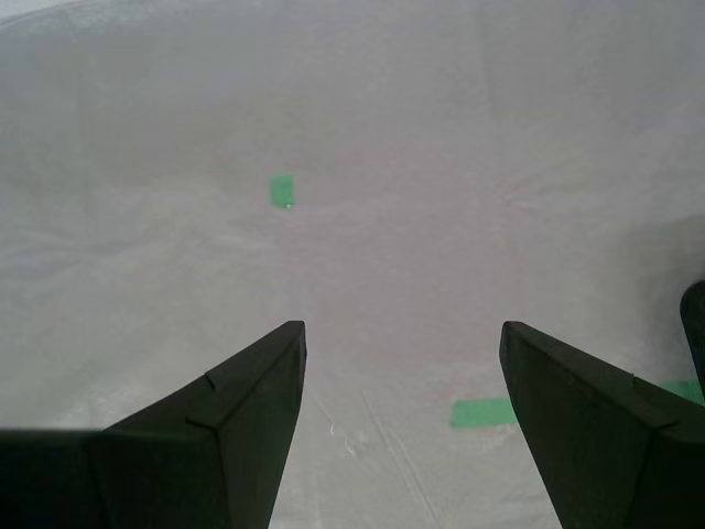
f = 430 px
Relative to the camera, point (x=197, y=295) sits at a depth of 34.2 cm.
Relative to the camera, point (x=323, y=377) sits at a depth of 32.8 cm.
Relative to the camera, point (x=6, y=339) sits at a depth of 35.1 cm.
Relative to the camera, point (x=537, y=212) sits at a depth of 32.7 cm.
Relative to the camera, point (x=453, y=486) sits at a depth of 31.2 cm.
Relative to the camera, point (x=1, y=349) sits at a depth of 35.1 cm.
